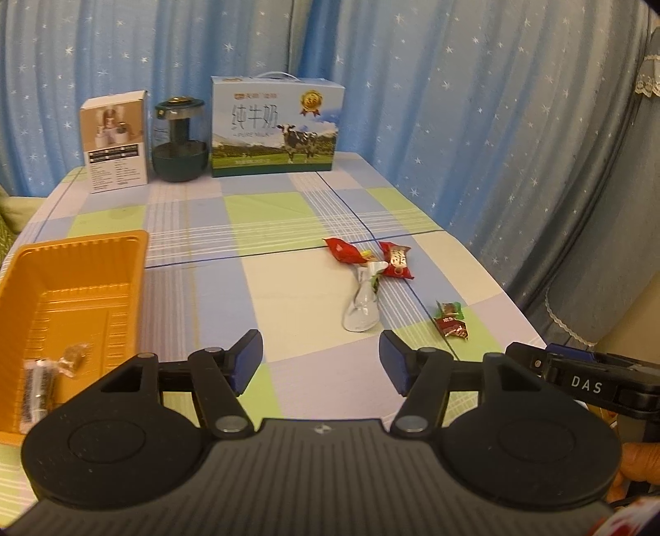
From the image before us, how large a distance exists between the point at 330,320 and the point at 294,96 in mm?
450

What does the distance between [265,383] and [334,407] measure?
2.84 inches

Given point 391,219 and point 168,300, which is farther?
point 391,219

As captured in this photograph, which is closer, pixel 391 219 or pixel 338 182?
pixel 391 219

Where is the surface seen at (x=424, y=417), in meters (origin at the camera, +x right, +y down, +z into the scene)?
(0.024, 0.036, 0.062)

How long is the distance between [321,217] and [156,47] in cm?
70.1

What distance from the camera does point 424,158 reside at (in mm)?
895

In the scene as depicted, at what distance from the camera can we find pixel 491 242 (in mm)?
1113

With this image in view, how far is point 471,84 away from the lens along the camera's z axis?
732 mm

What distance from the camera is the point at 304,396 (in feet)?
0.929

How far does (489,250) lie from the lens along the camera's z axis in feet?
3.716

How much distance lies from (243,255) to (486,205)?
39.46 inches

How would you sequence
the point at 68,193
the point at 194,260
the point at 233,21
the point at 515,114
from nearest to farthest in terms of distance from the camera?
the point at 194,260 < the point at 68,193 < the point at 233,21 < the point at 515,114

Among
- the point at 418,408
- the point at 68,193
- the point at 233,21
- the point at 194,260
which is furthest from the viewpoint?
the point at 233,21

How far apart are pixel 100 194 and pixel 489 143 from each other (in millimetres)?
1144

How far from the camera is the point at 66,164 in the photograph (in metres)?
0.790

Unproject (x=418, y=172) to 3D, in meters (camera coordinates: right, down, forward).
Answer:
(0.308, -0.285, 0.926)

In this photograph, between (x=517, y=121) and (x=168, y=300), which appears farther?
(x=517, y=121)

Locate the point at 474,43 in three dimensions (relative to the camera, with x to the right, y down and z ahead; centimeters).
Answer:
(43.5, -62.2, 63.5)

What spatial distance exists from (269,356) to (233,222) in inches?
10.02

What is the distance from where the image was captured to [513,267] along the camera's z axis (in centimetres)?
110.0

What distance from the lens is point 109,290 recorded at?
0.332m

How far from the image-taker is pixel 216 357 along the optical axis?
0.318 ft
